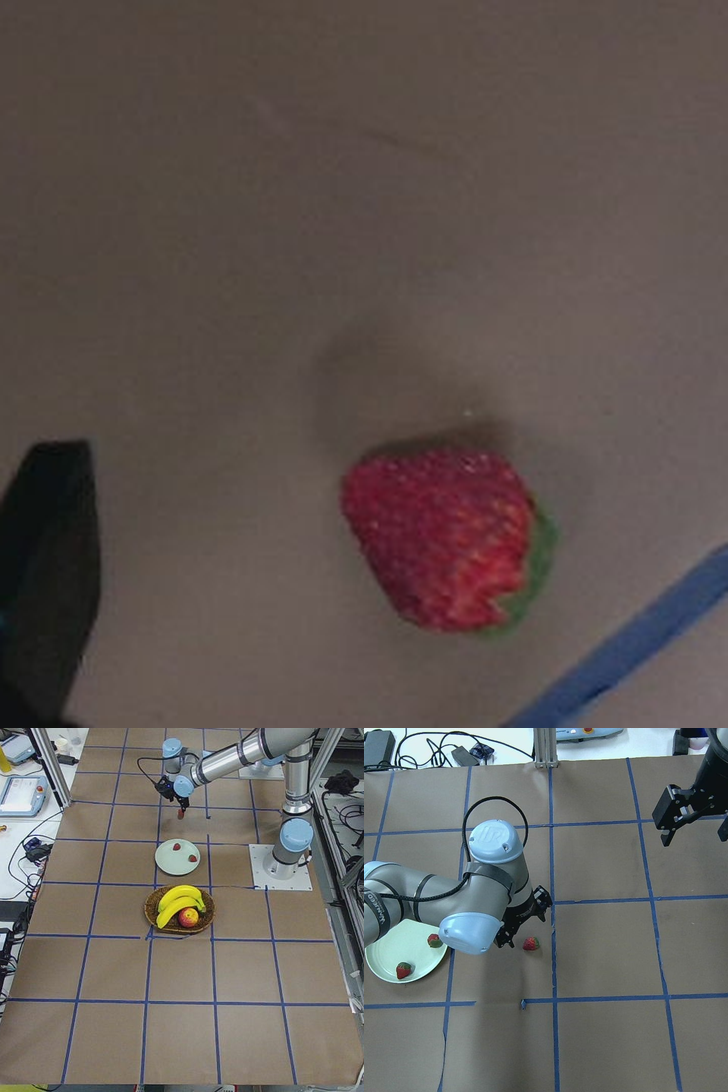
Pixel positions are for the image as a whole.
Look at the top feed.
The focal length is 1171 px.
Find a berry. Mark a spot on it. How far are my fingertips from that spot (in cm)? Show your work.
Where the fingertips would meet: at (442, 475), depth ≈ 15.9 cm
Berry: at (453, 536), depth ≈ 19.8 cm
Ahead = object depth - fingertip depth = 19.8 - 15.9 = 3.9 cm
Right of the fingertips ≈ 0.5 cm
Down from the fingertips ≈ 2.0 cm
Total distance = sqrt(ahead^2 + right^2 + down^2) = sqrt(3.9^2 + 0.5^2 + 2.0^2) = 4.4 cm
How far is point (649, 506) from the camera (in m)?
0.223
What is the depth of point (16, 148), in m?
0.202
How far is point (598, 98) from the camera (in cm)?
19.7
